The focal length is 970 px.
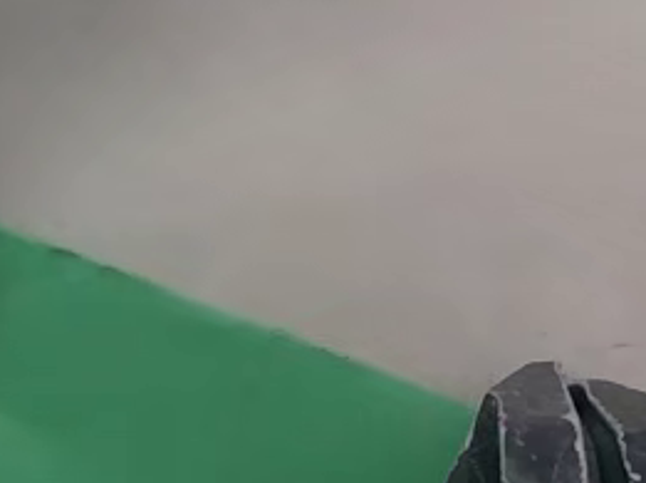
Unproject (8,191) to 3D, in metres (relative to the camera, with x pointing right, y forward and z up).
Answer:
(-0.036, 0.122, 0.006)

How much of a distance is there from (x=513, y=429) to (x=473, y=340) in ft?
0.104

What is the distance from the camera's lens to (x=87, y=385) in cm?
10.6

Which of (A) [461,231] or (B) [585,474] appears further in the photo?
(A) [461,231]

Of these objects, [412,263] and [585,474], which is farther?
[412,263]

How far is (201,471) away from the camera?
0.099 metres

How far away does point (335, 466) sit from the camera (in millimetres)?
97

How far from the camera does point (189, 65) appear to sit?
0.133m

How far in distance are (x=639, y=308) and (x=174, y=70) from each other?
68 mm

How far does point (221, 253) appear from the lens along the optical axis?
4.50 inches

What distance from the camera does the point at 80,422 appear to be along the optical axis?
0.103 metres

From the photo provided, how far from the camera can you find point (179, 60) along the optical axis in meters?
0.134

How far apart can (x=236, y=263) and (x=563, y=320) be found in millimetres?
38

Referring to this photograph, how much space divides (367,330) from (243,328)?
1.5 centimetres

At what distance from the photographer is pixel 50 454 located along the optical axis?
0.102m

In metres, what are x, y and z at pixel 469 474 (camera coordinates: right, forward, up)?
(0.011, 0.074, -0.018)

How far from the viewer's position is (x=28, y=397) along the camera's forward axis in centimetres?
10.5

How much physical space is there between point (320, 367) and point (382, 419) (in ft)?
0.034

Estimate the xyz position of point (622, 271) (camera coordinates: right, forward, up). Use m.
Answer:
(0.035, 0.111, -0.003)

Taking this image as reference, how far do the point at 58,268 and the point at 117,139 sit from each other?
0.059 ft
